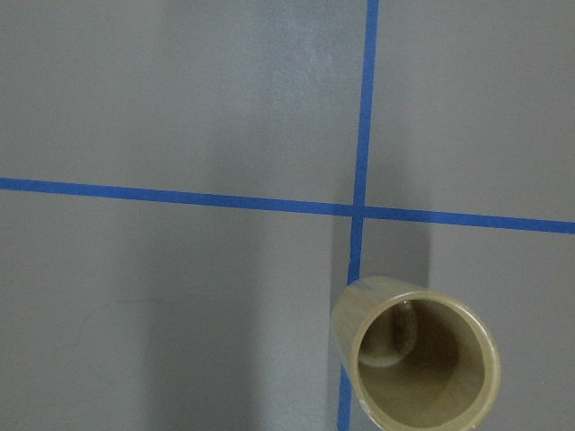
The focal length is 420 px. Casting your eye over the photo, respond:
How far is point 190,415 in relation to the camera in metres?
0.35

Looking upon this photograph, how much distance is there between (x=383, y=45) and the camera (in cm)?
37.1

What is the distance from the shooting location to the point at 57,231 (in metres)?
0.36

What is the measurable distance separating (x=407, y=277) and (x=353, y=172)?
102mm

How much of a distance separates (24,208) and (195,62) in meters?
0.20

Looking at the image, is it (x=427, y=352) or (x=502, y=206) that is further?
(x=502, y=206)

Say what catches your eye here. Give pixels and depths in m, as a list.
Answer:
- tan bamboo-coloured cup [415, 360]: 0.331 m

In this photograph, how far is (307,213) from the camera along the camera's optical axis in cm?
36.2

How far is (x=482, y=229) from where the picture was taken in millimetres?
360

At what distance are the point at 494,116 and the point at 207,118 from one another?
25.3 cm

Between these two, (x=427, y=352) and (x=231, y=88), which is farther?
(x=231, y=88)

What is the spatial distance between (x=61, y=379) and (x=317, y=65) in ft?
1.16

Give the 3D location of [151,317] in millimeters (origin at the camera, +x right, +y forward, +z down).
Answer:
(-118, 358, 89)

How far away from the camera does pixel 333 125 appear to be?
14.43 inches

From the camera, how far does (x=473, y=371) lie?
247 mm

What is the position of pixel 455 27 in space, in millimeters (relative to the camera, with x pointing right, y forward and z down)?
(150, 371, -167)

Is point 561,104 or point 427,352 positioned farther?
point 561,104

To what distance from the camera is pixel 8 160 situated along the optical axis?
1.203ft
